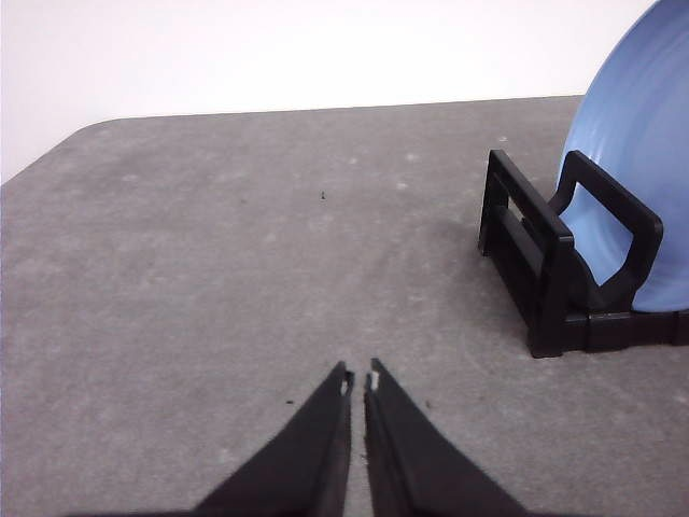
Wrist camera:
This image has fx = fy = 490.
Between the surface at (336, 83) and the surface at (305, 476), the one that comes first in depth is the surface at (305, 476).
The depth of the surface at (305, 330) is 30.9 cm.
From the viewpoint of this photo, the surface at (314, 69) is 67.6 cm away.
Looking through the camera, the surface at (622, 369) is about 27.0 cm away.
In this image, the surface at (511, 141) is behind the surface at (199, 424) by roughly 30.5 cm.
